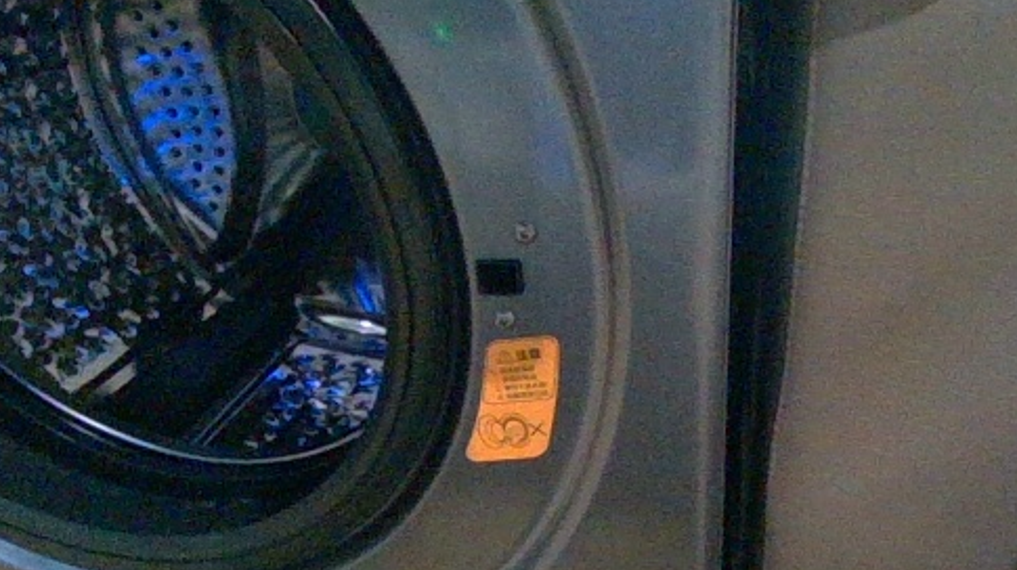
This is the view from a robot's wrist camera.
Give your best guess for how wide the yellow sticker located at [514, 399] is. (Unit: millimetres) The yellow sticker located at [514, 399]: about 33 mm.
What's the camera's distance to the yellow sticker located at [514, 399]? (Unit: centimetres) Around 35.2 cm.
